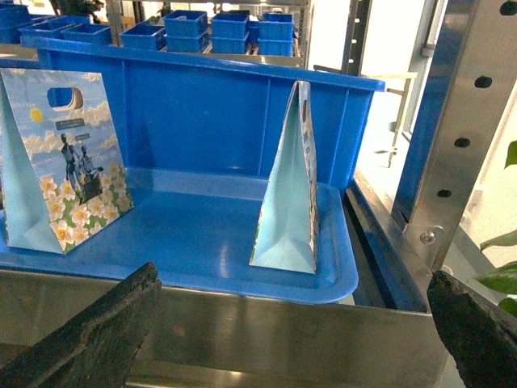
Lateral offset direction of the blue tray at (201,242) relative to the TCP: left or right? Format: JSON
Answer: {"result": "left"}
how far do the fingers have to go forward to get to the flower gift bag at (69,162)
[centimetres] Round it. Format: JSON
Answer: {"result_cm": 20}
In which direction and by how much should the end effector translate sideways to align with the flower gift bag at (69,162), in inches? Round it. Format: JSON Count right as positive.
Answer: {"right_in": -8}
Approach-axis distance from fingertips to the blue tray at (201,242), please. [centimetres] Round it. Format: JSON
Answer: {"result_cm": 18}
